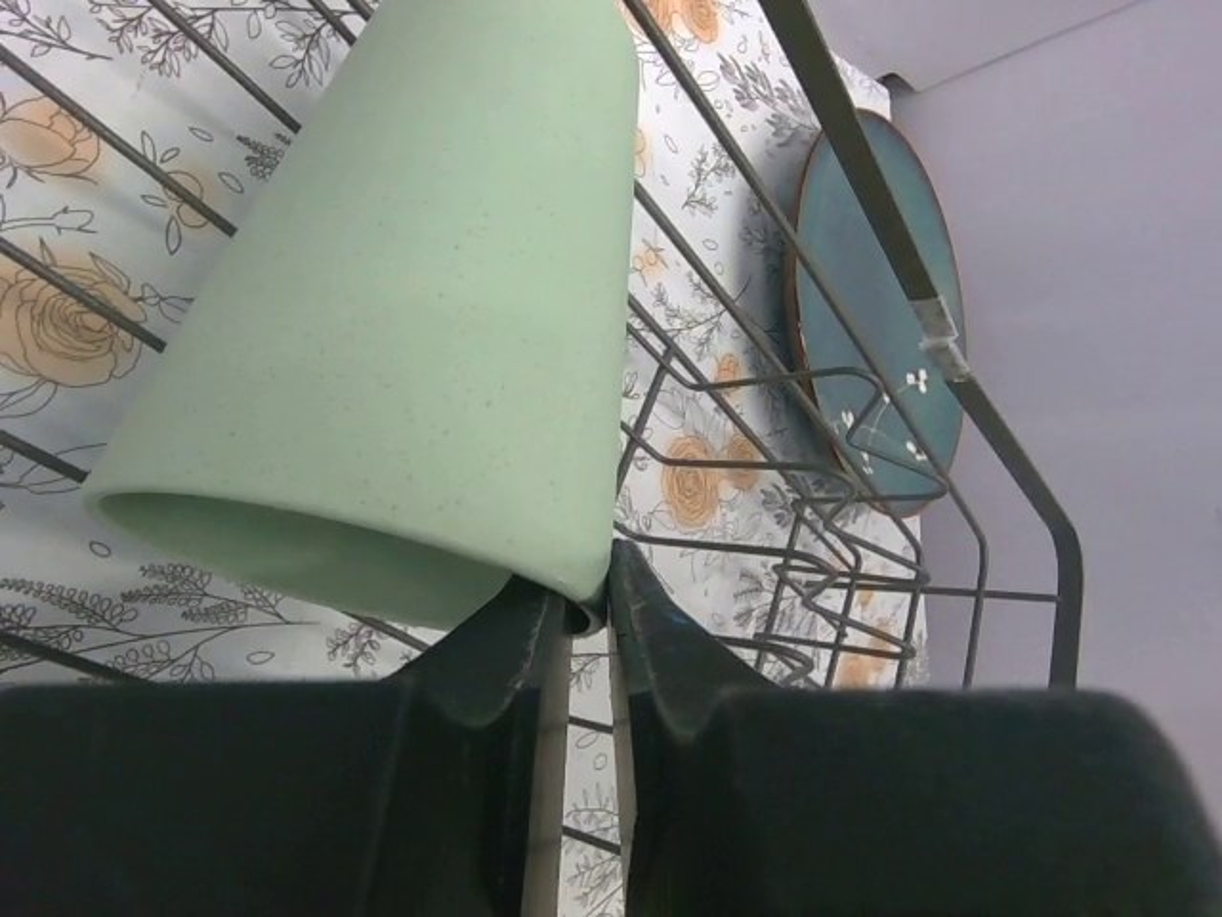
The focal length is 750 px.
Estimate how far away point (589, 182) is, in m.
0.14
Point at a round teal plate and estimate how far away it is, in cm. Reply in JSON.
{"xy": [837, 237], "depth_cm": 39.5}
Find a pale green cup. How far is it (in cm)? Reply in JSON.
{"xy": [371, 428], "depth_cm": 9.6}
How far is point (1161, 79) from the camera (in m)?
0.43
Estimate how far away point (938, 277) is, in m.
0.46
